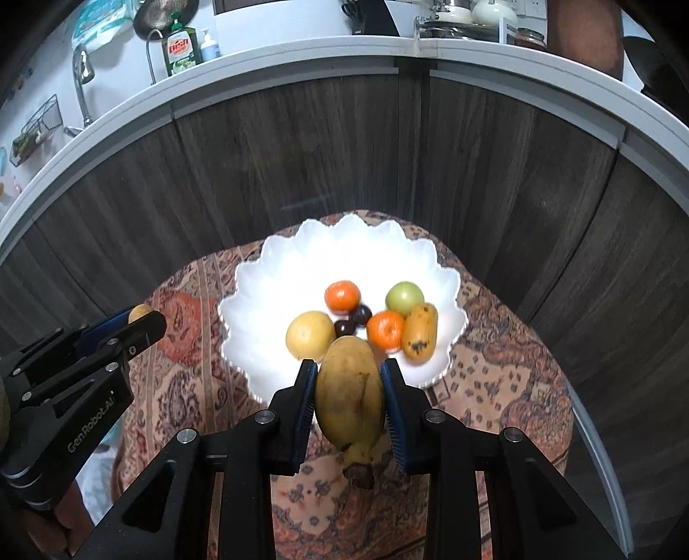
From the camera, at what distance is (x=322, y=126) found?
40.0 centimetres

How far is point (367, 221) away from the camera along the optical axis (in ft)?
1.579

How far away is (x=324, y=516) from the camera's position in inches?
7.86

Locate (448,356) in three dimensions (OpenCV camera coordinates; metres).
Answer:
(0.097, 0.059, 0.242)

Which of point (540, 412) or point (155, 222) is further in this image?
point (155, 222)

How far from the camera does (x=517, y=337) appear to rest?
0.306 meters

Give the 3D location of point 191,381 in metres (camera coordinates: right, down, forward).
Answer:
(-0.211, 0.115, 0.300)

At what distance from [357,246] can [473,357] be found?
223 mm

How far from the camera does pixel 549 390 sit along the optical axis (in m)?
0.250

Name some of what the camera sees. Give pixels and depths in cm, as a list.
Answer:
- green fruit [405, 299]: 30.4 cm
- yellow banana [350, 390]: 9.7 cm
- spotted mango [420, 332]: 25.5 cm
- pale yellow fruit [309, 335]: 27.7 cm
- patterned cloth [495, 358]: 29.5 cm

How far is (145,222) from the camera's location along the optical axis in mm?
388

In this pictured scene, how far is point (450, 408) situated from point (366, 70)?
53.0cm

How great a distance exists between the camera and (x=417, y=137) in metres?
0.472

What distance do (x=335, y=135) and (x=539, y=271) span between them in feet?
1.348

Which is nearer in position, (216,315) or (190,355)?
(190,355)

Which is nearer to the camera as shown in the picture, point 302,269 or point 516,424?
point 516,424

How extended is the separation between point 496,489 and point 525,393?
279 millimetres

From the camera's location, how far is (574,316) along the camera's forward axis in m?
0.267
